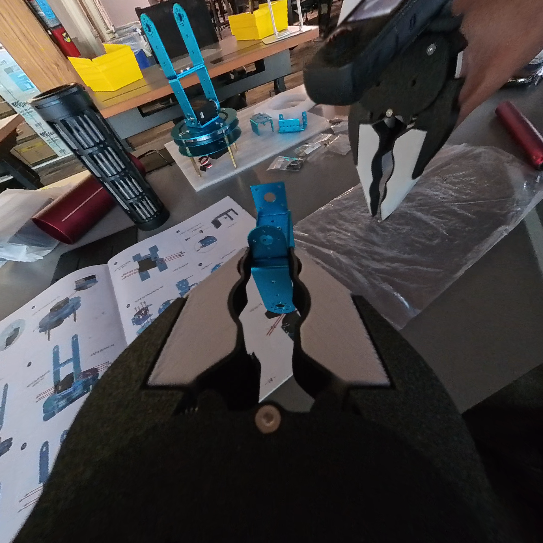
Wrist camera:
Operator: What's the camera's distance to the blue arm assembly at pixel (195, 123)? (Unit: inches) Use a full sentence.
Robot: The depth of the blue arm assembly at pixel (195, 123) is 14.6 inches.
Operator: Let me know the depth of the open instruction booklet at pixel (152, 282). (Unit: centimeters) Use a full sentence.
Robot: The depth of the open instruction booklet at pixel (152, 282) is 29.2 centimeters.
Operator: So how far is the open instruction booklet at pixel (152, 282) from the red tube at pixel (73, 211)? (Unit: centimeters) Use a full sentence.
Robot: The distance from the open instruction booklet at pixel (152, 282) to the red tube at pixel (73, 211) is 21.5 centimeters.
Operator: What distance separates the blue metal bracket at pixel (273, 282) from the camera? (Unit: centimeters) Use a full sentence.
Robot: The blue metal bracket at pixel (273, 282) lies at roughly 15.4 centimeters from the camera.
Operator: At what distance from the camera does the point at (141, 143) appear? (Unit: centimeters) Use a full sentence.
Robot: From where the picture was taken, the point at (141, 143) is about 254.7 centimeters away.
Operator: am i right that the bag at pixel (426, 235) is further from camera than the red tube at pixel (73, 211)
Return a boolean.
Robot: False
